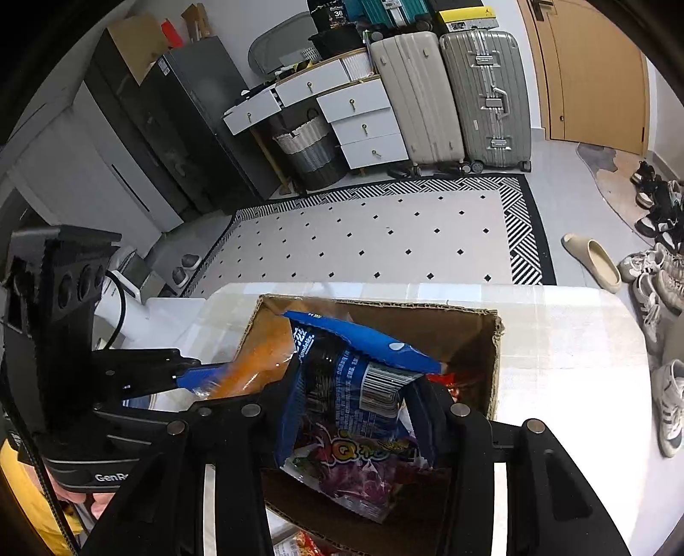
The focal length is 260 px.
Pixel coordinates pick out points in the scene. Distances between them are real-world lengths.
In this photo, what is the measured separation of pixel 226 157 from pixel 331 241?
44.76 inches

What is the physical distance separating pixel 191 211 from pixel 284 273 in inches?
76.65

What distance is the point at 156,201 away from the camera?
2.31 m

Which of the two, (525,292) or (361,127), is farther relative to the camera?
(361,127)

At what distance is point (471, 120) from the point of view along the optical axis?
3.267ft

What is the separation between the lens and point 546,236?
88.8 cm

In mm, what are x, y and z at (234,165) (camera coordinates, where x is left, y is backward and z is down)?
(887, -1630, -971)

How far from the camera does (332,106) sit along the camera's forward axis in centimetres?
116.2

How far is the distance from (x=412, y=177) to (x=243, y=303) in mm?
1344

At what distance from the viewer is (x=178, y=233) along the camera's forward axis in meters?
2.48

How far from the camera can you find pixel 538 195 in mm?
1022

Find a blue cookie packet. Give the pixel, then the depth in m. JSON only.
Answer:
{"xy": [355, 368], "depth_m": 0.107}

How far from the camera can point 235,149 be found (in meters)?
1.56

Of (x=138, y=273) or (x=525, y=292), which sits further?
(x=138, y=273)

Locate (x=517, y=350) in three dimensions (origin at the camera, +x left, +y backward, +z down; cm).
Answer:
(-16.6, -22.8, 5.5)

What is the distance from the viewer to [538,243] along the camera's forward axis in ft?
2.93

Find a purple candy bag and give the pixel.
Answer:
(364, 475)

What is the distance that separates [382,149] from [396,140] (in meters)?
0.11

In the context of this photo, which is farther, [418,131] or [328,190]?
[328,190]
